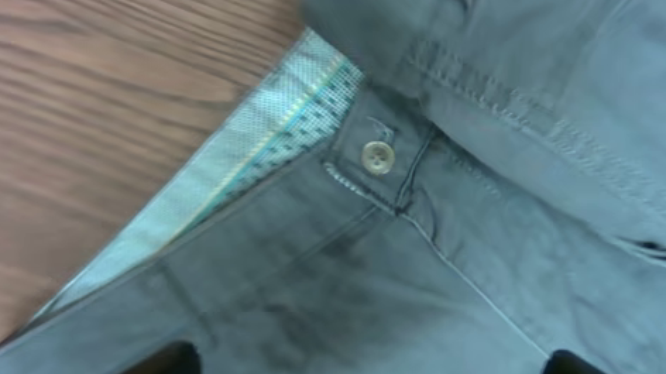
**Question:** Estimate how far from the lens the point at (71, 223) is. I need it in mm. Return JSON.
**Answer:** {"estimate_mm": 236}

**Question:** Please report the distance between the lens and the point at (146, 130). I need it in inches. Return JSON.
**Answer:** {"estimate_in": 8.9}

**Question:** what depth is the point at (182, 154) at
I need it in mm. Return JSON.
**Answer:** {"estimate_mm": 227}

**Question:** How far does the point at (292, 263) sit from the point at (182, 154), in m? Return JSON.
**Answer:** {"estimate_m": 0.074}

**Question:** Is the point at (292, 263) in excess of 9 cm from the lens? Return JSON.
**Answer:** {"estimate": true}

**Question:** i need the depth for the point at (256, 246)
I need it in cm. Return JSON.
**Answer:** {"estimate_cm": 22.9}

